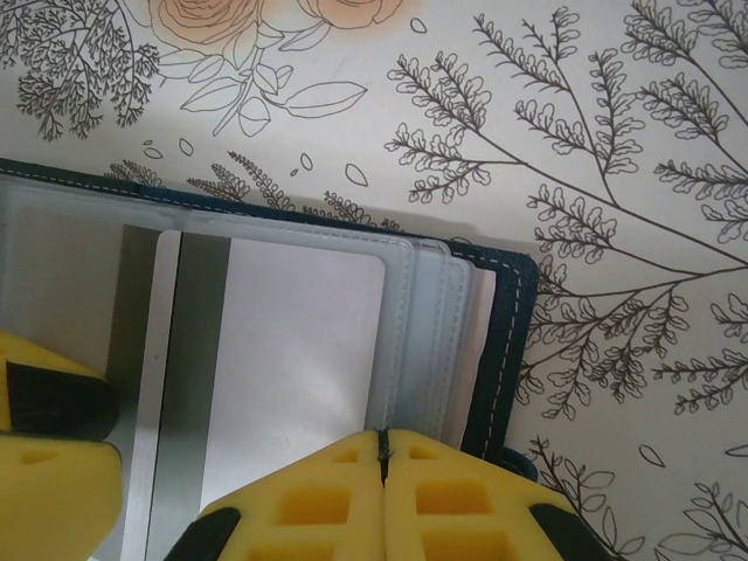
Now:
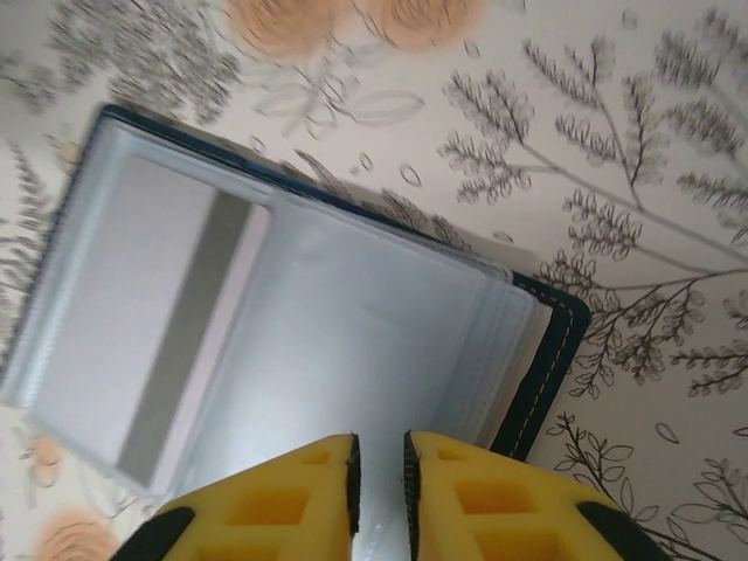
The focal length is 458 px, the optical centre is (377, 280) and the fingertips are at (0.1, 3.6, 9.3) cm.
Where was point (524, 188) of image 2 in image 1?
[483, 185]
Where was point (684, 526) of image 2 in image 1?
[672, 557]
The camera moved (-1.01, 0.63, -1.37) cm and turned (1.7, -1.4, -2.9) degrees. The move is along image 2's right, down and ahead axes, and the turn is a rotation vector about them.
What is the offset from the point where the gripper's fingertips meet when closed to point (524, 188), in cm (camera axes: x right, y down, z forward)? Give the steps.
Match in image 1: (483, 185)
Lens distortion: small
Without the rotation = (483, 185) rotated by (-1.7, 1.4, 2.9) degrees = (499, 204)
Shift in x = 499 - 524 = -25 px
Pixels from centre = 499 - 377 = 122 px
Depth = (focal length * move right - pixels from centre * move ahead) / shift = (458 * (-1.01) - 122 * (-1.37)) / (-25) = (-462.58 - (-167.14)) / (-25) = -295.44 / (-25) = 11.8 cm
Right of the camera = (x - centre x) * depth / focal length = (524 - 377) * 11.8 / 458 = 3.8 cm
Down from the camera = (y - centre y) * depth / focal length = (188 - 280) * 11.8 / 458 = -2.4 cm
Offset = (right, down, depth) - fingertips = (3.8, -2.4, 11.8) - (0.1, 3.6, 9.3) = (3.7, -6.0, 2.5) cm
Between the fingers? no
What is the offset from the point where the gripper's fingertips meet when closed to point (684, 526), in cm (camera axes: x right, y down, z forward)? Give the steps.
Match in image 1: (672, 557)
Lens distortion: small
Without the rotation = (672, 557) rotated by (-1.7, 1.4, 2.9) degrees = (679, 596)
Shift in y = 596 - 526 = 70 px
Pixels from centre = 596 - 280 = 316 px
Depth = (focal length * move down - pixels from centre * move ahead) / shift = (458 * 0.63 - 316 * (-1.37)) / 70 = (288.54 - (-432.92)) / 70 = 721.46 / 70 = 10.3 cm
Right of the camera = (x - centre x) * depth / focal length = (684 - 377) * 10.3 / 458 = 6.9 cm
Down from the camera = (y - centre y) * depth / focal length = (526 - 280) * 10.3 / 458 = 5.5 cm
Offset = (right, down, depth) - fingertips = (6.9, 5.5, 10.3) - (0.1, 3.6, 9.3) = (6.8, 1.9, 1.0) cm
Between the fingers? no
